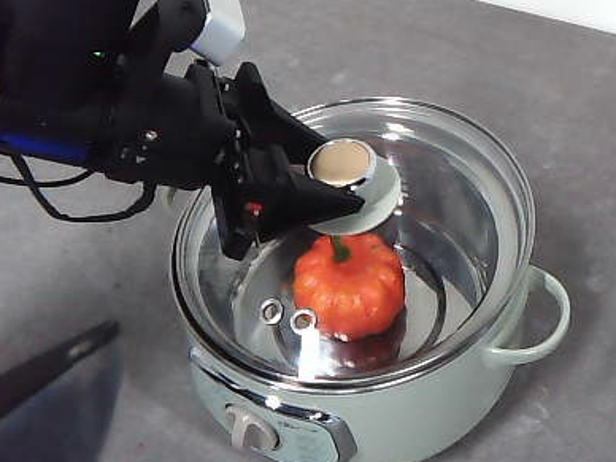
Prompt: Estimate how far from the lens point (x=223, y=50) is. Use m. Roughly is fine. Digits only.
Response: 0.36

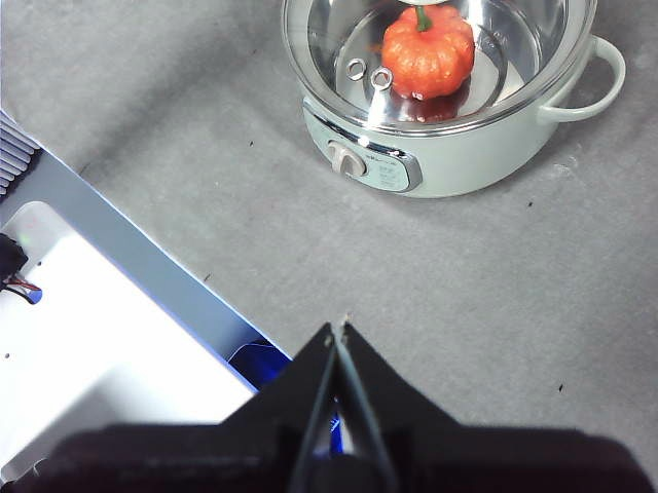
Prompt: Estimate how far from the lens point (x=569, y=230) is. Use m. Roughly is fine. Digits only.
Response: 0.42

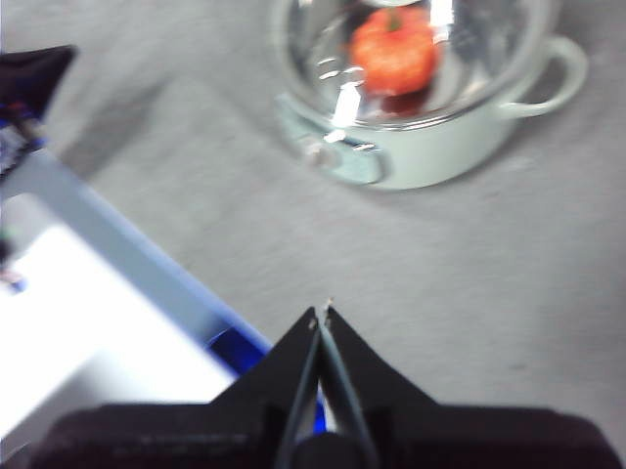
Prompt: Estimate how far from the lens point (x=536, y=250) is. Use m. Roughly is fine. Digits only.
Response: 0.42

